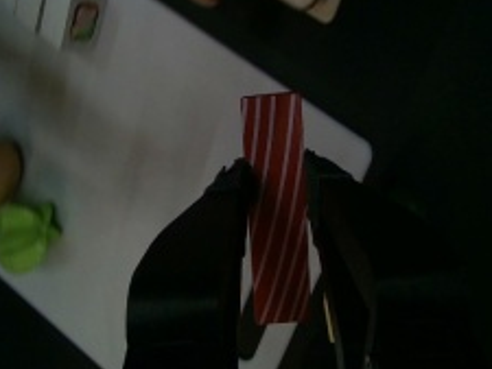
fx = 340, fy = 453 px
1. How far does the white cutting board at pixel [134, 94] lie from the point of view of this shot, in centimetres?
27.2 cm
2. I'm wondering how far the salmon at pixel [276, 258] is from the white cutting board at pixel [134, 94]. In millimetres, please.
184 mm
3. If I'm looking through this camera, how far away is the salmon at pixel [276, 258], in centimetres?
13.3 cm
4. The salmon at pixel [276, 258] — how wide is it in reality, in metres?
0.019 m
